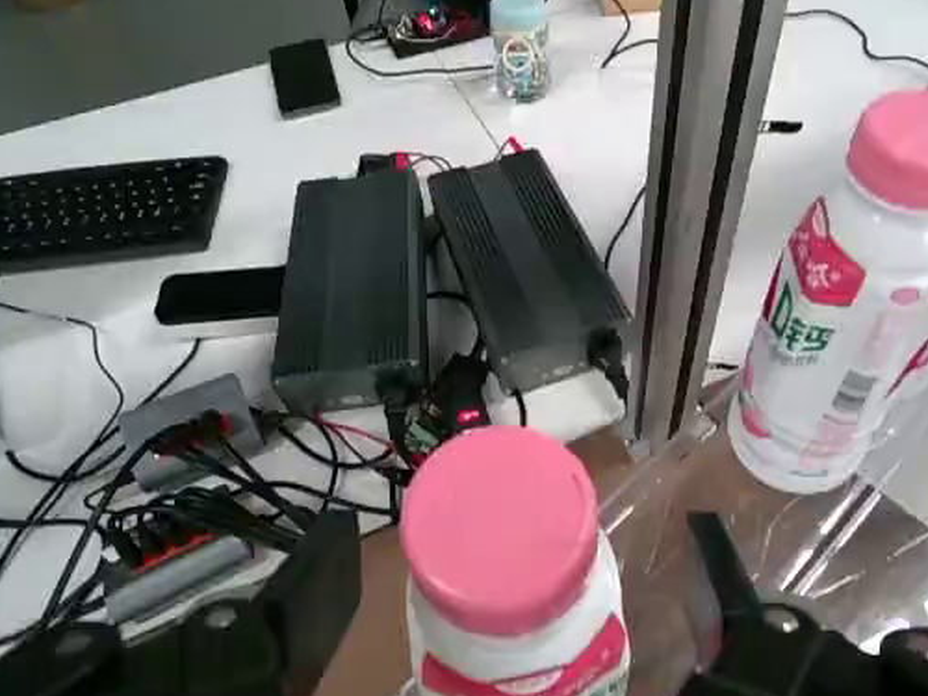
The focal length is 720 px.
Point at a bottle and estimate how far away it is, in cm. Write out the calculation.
Pixel: (867, 258)
Opposite edges: (784, 251), (920, 321)
Size in the image = √((920 − 784)² + (321 − 251)²) = 153 px
Real size ≈ 5.3 cm
Depth = focal length × real size ÷ size in the image = 720 × 5.3 ÷ 153 = 24.9 cm
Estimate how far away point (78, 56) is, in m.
2.327
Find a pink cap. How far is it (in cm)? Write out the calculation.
Pixel: (500, 505)
Opposite edges: (499, 427), (499, 633)
Size in the image = 633 − 427 = 206 px
Real size ≈ 4.0 cm
Depth = focal length × real size ÷ size in the image = 720 × 4.0 ÷ 206 = 14.0 cm
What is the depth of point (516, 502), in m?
0.142
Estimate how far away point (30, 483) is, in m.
0.587
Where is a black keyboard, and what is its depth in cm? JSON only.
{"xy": [141, 208], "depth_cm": 77.2}
